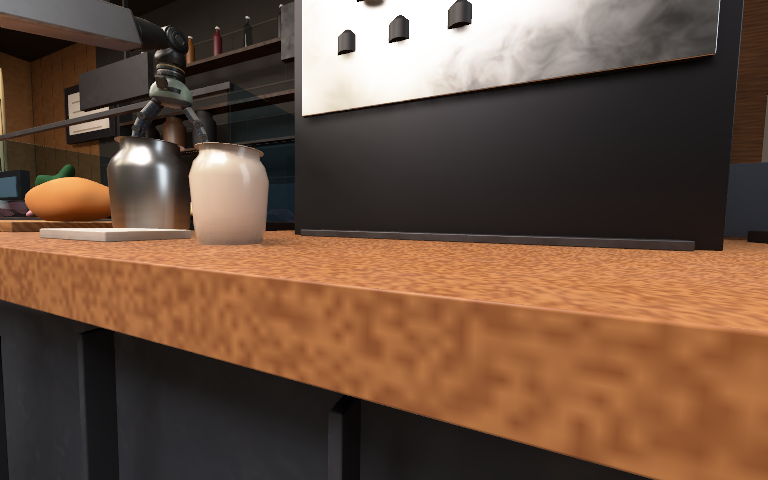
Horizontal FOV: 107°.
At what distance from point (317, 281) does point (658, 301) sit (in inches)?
6.32

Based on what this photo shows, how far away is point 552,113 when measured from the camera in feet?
1.633

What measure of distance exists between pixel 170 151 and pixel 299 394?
1.909ft

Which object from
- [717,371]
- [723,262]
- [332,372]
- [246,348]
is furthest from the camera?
[723,262]

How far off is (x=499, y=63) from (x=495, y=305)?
1.788 feet

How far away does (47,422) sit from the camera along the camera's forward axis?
0.510 metres

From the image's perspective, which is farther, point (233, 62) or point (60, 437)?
point (233, 62)

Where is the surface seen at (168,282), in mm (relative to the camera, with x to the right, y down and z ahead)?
(-154, 30, 206)

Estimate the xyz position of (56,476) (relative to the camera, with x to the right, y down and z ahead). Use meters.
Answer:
(-0.574, 0.415, 0.507)

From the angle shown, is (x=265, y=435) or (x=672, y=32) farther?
(x=672, y=32)

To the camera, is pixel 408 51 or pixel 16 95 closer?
pixel 408 51

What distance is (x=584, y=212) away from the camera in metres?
0.487

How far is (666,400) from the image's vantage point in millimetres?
103

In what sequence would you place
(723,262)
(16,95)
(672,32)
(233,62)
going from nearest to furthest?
(723,262)
(672,32)
(233,62)
(16,95)

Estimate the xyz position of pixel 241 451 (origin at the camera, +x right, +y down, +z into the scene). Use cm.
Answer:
(-16.2, 24.0, 32.8)

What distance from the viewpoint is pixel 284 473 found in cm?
30.5

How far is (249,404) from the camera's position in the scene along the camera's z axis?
32.0 centimetres

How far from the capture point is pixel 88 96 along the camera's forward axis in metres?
2.438

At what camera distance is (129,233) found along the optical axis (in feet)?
1.363

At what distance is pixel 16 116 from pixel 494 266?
6.745 m

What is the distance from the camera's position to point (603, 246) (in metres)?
0.446

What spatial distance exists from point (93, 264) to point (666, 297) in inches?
15.39

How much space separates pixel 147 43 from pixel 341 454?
91.7cm
